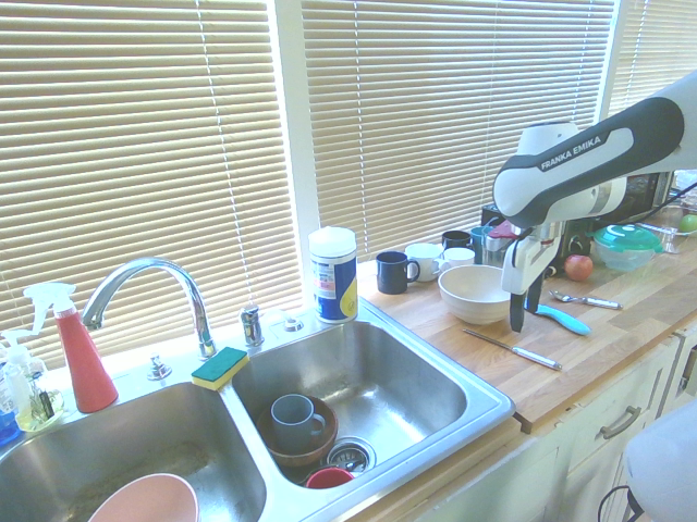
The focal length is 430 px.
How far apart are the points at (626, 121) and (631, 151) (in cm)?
3.0
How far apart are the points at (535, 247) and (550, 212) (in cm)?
13.6
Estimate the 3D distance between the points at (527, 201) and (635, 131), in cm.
15.0
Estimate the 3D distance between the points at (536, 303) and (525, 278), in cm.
16.4
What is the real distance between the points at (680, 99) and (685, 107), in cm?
0.9
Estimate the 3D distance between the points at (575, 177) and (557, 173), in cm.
2.6
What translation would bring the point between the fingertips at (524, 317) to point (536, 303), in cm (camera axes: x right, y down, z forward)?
3.0, -2.2, 1.9
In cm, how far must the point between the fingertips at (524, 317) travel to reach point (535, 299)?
4.5
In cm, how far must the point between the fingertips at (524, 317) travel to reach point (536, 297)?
4.7
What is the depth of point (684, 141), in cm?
39.2
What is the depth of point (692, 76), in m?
0.394
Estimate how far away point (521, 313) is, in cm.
73.4
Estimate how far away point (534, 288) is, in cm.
80.2
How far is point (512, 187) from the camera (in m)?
0.562
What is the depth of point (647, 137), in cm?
40.6
